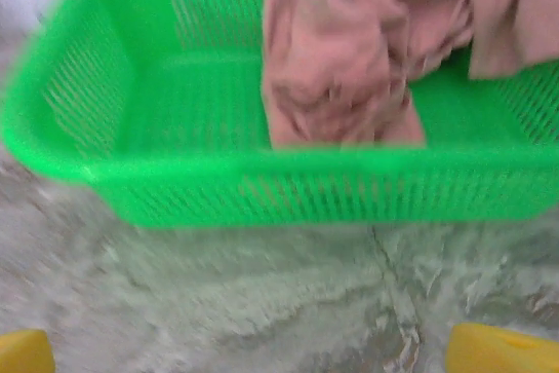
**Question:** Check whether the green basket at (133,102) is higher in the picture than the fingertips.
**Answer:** Yes

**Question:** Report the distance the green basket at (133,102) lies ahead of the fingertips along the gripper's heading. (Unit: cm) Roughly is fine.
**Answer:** 28 centimetres

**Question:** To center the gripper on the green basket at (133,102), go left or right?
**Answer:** Left

